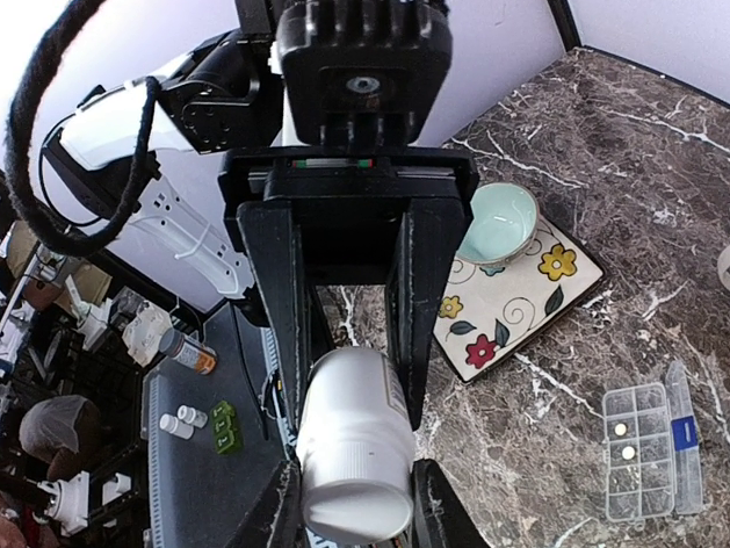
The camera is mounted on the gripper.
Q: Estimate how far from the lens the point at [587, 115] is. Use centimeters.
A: about 53.6 centimeters
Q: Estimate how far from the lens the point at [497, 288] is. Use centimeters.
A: about 47.1 centimeters
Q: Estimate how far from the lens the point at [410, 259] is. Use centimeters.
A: about 13.3 centimeters
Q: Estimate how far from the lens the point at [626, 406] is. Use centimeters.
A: about 32.0 centimeters
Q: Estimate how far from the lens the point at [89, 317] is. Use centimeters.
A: about 112.0 centimeters
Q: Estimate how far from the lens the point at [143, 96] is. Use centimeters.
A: about 23.2 centimeters
